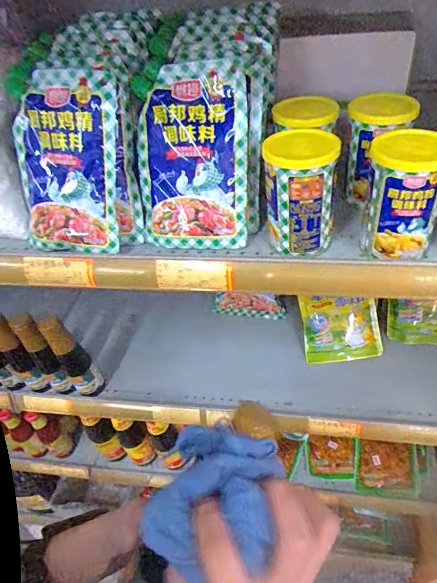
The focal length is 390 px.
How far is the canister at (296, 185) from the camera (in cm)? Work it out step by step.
Opposite edges: (301, 129), (301, 256)
Real size ≈ 13.4 cm
Size in pixels = 256 − 129 = 127 px
Depth = focal length × real size / size in pixels = 390 × 13.4 / 127 = 41.1 cm
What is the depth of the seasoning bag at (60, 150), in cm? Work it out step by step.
Opposite edges: (64, 68), (67, 251)
Real size ≈ 20.4 cm
Size in pixels = √((67 − 64)² + (251 − 68)²) = 183 px
Depth = focal length × real size / size in pixels = 390 × 20.4 / 183 = 43.5 cm
